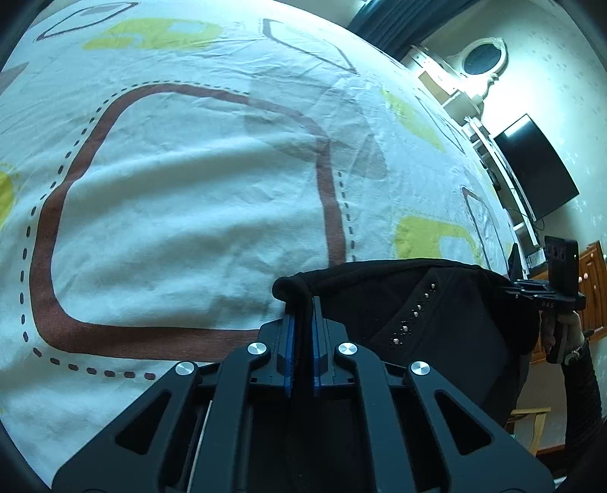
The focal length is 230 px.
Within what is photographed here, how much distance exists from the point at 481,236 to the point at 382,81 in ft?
1.507

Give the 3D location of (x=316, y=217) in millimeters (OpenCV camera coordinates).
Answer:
(10, -21, 165)

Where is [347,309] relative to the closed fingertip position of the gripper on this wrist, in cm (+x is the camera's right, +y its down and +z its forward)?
(2.8, 0.5, 0.9)

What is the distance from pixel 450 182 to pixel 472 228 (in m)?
0.099

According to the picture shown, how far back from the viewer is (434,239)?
9.52 inches

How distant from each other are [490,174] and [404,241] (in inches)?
79.69

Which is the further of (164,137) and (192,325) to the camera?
(164,137)

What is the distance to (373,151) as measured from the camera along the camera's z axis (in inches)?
9.93

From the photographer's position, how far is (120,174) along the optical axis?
0.347ft

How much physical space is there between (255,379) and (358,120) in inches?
12.24

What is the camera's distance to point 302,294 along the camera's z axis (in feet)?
0.373

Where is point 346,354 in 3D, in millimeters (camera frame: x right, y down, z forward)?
(15, 38, 75)

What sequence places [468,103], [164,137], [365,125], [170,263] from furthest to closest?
[468,103]
[365,125]
[164,137]
[170,263]

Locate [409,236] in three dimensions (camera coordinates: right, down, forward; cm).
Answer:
(10.6, -1.0, 21.5)

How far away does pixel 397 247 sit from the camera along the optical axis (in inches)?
7.81

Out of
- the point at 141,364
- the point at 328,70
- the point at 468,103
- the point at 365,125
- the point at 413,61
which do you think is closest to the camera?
the point at 141,364

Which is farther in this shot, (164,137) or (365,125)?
(365,125)

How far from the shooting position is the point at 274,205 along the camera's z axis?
152mm

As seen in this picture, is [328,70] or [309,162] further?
[328,70]

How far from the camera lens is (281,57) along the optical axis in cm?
27.0

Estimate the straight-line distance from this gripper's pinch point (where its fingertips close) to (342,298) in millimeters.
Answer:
27

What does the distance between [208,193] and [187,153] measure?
0.120 ft

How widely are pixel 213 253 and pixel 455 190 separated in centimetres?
44.2

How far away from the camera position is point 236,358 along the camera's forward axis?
70 mm

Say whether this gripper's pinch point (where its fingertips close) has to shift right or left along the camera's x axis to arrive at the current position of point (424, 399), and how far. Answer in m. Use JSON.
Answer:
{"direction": "right", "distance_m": 0.036}

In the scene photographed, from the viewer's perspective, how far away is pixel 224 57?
20.6 cm

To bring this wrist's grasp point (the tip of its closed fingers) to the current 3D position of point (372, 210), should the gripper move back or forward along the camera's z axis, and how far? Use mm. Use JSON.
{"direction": "forward", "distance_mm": 71}
